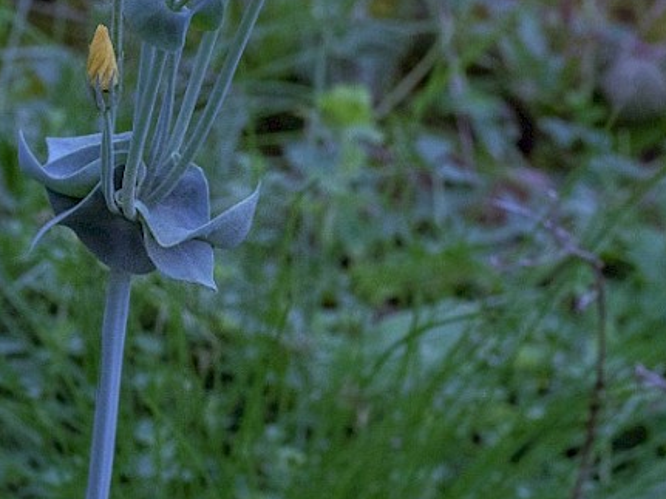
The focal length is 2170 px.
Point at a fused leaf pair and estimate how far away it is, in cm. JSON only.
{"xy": [150, 223], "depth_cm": 31.2}
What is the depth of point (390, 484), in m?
0.460
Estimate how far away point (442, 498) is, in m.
0.463
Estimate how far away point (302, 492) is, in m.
0.466
